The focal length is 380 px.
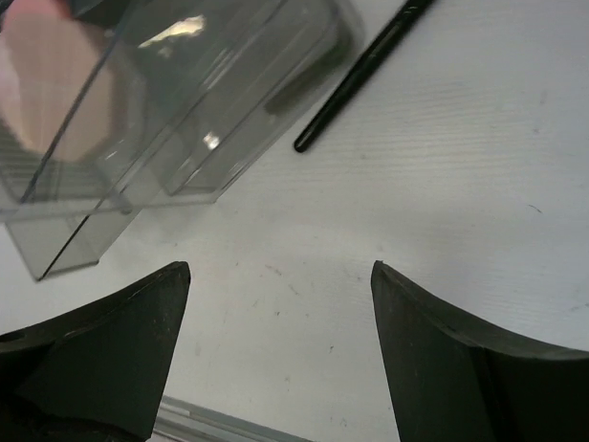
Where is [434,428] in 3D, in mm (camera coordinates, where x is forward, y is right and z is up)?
(83, 32, -47)

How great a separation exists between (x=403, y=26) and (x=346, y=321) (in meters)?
0.209

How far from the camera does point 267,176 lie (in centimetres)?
29.8

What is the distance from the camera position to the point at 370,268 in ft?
0.894

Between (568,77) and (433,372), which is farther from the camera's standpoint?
(568,77)

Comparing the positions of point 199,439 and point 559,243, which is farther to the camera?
point 199,439

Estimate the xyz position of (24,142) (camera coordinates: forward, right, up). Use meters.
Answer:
(0.194, -0.141, 0.041)

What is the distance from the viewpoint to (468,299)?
248 millimetres

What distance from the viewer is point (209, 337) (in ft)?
1.108

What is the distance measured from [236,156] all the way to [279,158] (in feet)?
0.127

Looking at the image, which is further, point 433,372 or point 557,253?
point 557,253

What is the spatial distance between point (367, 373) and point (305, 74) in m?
0.229

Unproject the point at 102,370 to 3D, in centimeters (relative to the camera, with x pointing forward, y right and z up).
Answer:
(8.3, -4.3, -3.4)

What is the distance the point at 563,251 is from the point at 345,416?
0.644 ft

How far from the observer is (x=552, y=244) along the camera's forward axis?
0.741ft

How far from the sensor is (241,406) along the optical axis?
1.089ft

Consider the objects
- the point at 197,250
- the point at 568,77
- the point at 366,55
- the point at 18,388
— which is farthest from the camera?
the point at 197,250

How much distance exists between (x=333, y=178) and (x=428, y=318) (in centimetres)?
19.6

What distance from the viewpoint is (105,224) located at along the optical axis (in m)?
0.373

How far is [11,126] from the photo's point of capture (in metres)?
0.196

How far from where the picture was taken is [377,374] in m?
0.278

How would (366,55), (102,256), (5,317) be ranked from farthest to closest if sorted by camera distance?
(5,317), (102,256), (366,55)

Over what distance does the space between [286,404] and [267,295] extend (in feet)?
0.312
